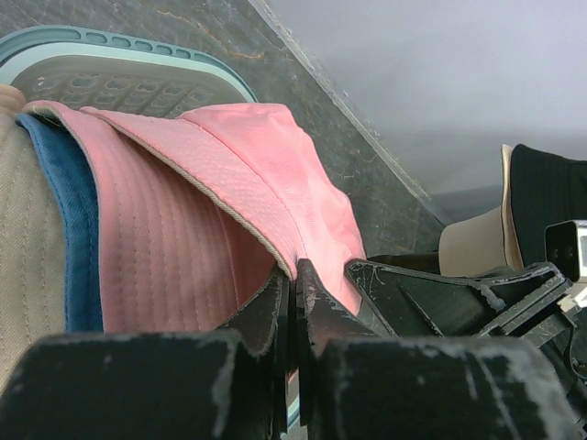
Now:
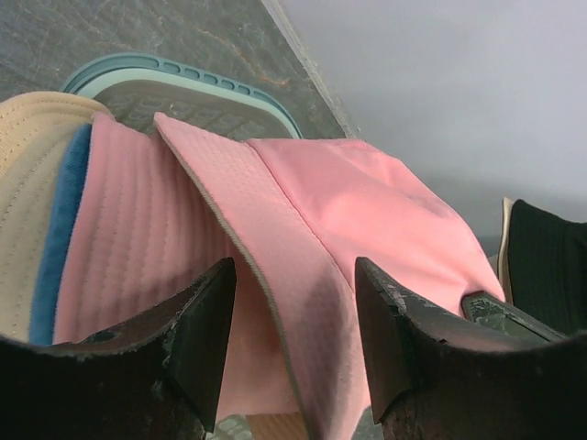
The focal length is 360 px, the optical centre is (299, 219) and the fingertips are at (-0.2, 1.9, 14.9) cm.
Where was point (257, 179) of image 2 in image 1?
[216, 151]
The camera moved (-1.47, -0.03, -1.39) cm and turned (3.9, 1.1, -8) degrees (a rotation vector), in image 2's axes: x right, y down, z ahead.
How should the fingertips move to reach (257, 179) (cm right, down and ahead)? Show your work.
Match in image 1: (216, 151)
Lens distortion: small
Without the rotation = (216, 151) rotated by (-3.9, -1.1, 8) degrees = (218, 165)
Disparity in x = 218 - 257 = -39 px
Pixels from centre = 218 - 299 = -81 px
Depth = (focal length * move right - pixels from centre * move ahead) / disparity = (360 * (-1.47) - (-81) * (-1.39)) / (-39) = (-529.2 - 112.59) / (-39) = -641.79 / (-39) = 16.5 cm
Right of the camera = (x - centre x) * depth / focal length = (257 - 299) * 16.5 / 360 = -1.9 cm
Down from the camera = (y - centre y) * depth / focal length = (179 - 219) * 16.5 / 360 = -1.8 cm
Offset = (right, down, depth) - fingertips = (-1.9, -1.8, 16.5) - (-0.2, 1.9, 14.9) = (-1.7, -3.7, 1.6) cm
Would the fingertips close on that exact spot? no
